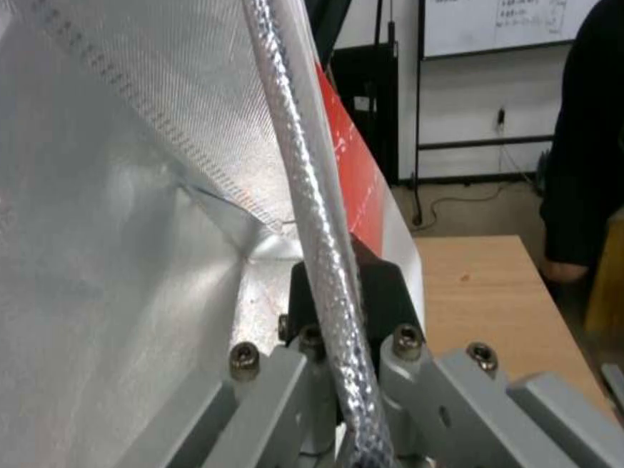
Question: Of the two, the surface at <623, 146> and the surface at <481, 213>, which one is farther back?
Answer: The surface at <481, 213> is further away.

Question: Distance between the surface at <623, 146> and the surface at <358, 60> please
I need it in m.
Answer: Around 1.63 meters.

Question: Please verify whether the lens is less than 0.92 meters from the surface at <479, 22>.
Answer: Nope.

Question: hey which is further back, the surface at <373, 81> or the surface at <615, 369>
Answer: My answer is the surface at <373, 81>.

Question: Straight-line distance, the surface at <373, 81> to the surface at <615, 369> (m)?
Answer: approx 1.87 meters

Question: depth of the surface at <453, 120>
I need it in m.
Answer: Somewhere near 2.62 meters.

